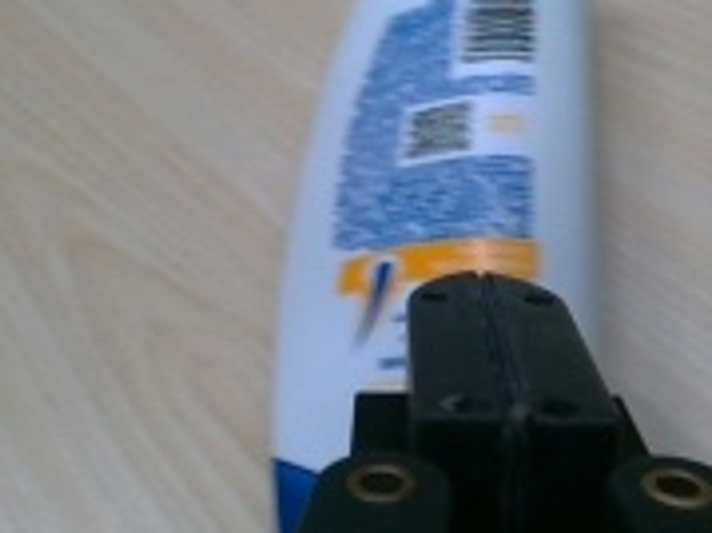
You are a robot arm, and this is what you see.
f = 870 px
* **less depth (the bottle @ 447,101 vs point 161,328):** bottle @ 447,101
* **less depth (point 240,308 vs point 678,491):** point 678,491
* **less depth (point 399,21 vs point 658,511):** point 658,511
* **less depth (point 666,204 vs point 25,149):** point 666,204
* **dist point 399,21 to the bottle @ 447,101 (metres):** 0.03
